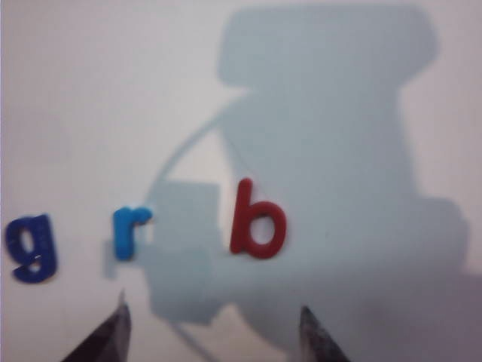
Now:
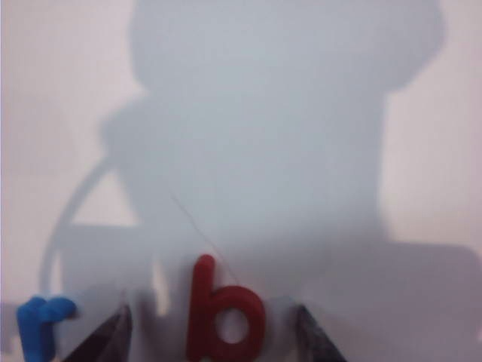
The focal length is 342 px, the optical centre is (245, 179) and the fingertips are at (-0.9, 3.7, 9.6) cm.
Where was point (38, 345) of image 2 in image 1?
[125, 239]
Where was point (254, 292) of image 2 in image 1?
[278, 206]
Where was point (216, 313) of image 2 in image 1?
[252, 219]
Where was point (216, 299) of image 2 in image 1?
[252, 208]
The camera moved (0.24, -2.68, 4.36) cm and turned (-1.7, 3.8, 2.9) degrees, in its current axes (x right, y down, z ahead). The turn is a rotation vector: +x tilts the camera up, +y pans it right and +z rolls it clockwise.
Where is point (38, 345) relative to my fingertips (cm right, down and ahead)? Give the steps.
Same point in image 1: (125, 239)
Lens distortion: small
Corrected for the turn = (125, 239) rotated by (1.7, -3.8, -2.9) degrees = (103, 237)
Parallax in y = 237 - 345 = -108 px
Pixels from centre = 237 - 179 = 58 px
Depth = (focal length * move down - pixels from centre * move ahead) / parallax = (342 * (-2.68) - 58 * 4.36) / (-108) = (-916.56 - 252.88) / (-108) = -1169.44 / (-108) = 10.8 cm
Right of the camera = (x - centre x) * depth / focal length = (38 - 245) * 10.8 / 342 = -6.5 cm
Down from the camera = (y - centre y) * depth / focal length = (345 - 179) * 10.8 / 342 = 5.2 cm
From the fingertips = (right, down, depth) - fingertips = (-6.5, 5.2, 10.8) - (-0.9, 3.7, 9.6) = (-5.6, 1.5, 1.2) cm
Between the fingers? no
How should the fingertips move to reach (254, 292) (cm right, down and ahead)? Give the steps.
Same point in image 1: (278, 206)
Lens distortion: small
Corrected for the turn = (278, 206) rotated by (1.7, -3.8, -2.9) degrees = (256, 195)
Parallax in y = 195 - 292 = -97 px
Pixels from centre = 195 - 179 = 16 px
Depth = (focal length * move down - pixels from centre * move ahead) / parallax = (342 * (-2.68) - 16 * 4.36) / (-97) = (-916.56 - 69.76) / (-97) = -986.32 / (-97) = 10.2 cm
Right of the camera = (x - centre x) * depth / focal length = (254 - 245) * 10.2 / 342 = 0.3 cm
Down from the camera = (y - centre y) * depth / focal length = (292 - 179) * 10.2 / 342 = 3.4 cm
From the fingertips = (right, down, depth) - fingertips = (0.3, 3.4, 10.2) - (-0.9, 3.7, 9.6) = (1.2, -0.3, 0.6) cm
Between the fingers? maybe
